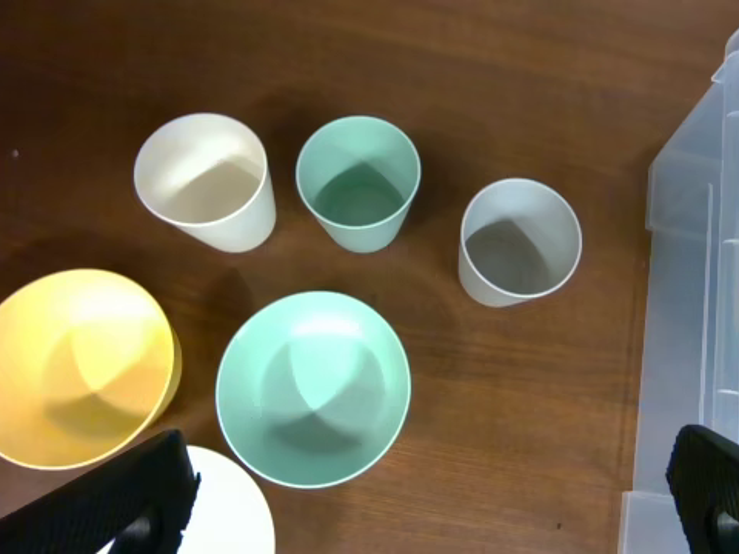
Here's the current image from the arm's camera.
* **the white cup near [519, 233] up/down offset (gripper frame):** Down: 6 centimeters.
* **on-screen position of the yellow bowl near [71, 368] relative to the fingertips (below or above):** Above.
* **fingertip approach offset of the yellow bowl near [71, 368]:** 21 centimeters.
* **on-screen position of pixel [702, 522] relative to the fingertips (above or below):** Below.
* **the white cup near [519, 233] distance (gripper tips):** 30 centimeters.
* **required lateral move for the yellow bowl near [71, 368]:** Left.
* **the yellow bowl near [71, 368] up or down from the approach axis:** Down.
